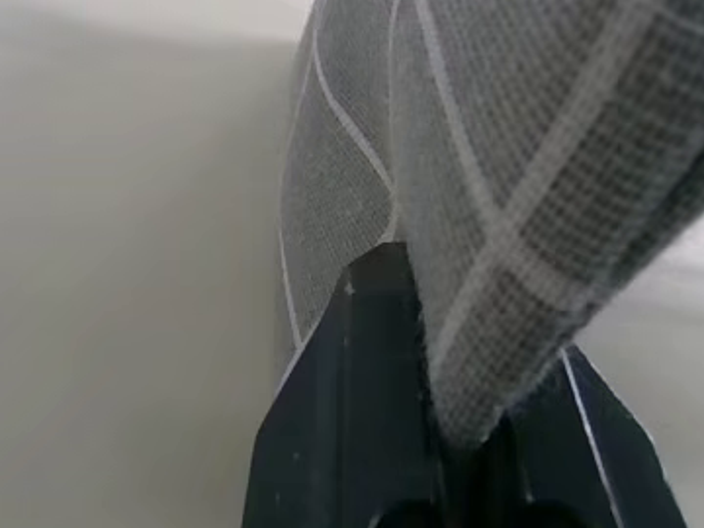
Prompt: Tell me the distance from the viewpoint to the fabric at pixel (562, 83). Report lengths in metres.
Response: 0.057 metres

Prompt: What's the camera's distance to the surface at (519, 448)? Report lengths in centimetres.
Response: 6.1 centimetres

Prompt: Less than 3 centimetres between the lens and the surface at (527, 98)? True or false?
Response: false

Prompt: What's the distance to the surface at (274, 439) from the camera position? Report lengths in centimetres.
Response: 6.2 centimetres

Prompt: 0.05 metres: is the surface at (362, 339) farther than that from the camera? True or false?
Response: true

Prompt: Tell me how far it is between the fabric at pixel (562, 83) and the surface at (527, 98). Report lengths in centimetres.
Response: 0.3 centimetres

